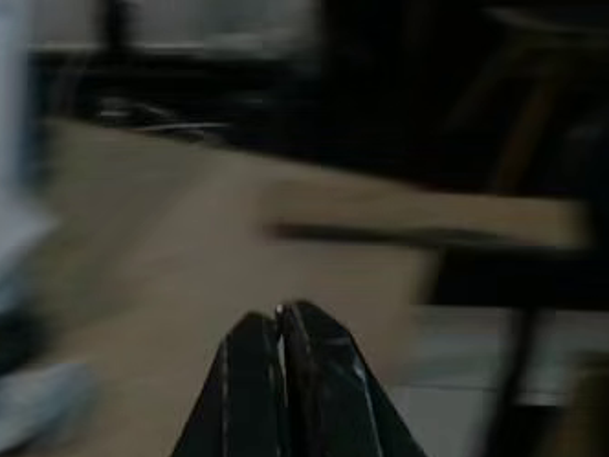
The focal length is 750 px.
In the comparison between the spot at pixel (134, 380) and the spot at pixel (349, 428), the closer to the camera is the spot at pixel (349, 428).
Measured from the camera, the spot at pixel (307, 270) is 35.1 centimetres away.
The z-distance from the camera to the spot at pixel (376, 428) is 7.9 centimetres.
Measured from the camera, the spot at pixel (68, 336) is 30.9 centimetres away.
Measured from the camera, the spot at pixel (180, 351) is 30.2 centimetres away.
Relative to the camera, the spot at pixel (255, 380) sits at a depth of 8.7 centimetres.
